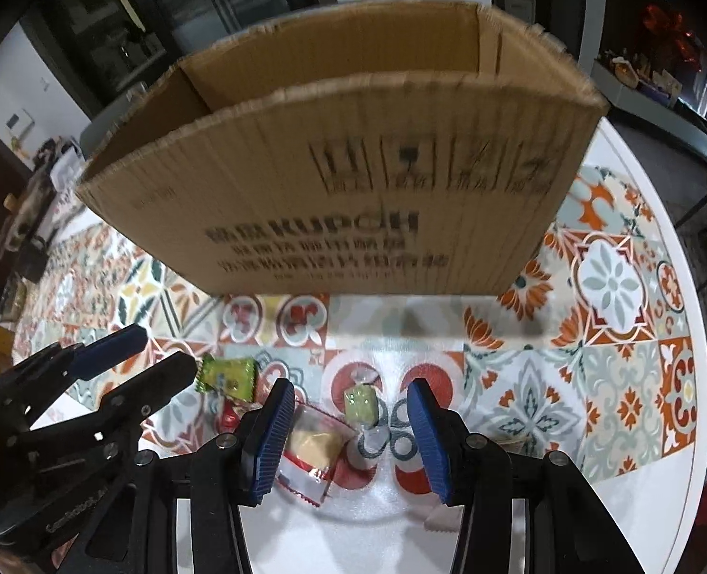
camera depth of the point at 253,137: 0.078 metres
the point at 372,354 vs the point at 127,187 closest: the point at 127,187
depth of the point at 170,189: 0.099 metres
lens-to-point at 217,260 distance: 0.162 metres
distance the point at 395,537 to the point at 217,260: 0.204 metres
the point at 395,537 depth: 0.130 metres
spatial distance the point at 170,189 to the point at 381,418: 0.168 metres
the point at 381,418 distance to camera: 0.167 metres
